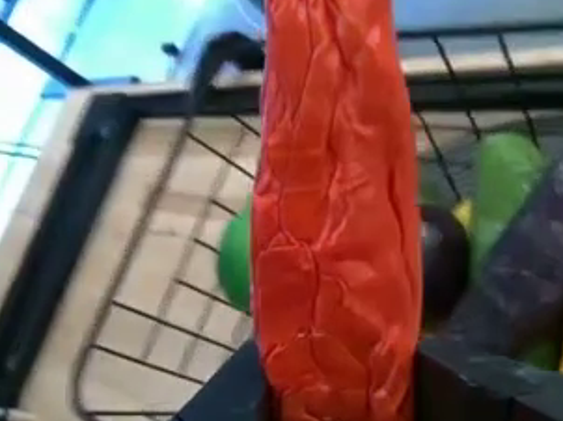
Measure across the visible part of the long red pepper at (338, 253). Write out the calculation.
Actual size ≈ 2.4 cm
Edge pixels: (252, 254), (421, 253)
Size in pixels = √((421 − 252)² + (254 − 253)²) = 169 px
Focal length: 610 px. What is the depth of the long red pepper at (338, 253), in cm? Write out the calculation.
Depth = focal length × actual size ÷ size in pixels = 610 × 2.4 ÷ 169 = 8.7 cm
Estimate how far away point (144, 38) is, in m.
2.513
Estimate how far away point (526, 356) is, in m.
0.225
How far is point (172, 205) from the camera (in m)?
0.543
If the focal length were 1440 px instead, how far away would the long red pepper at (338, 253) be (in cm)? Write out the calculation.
Depth = focal length × actual size ÷ size in pixels = 1440 × 2.4 ÷ 169 = 20.4 cm
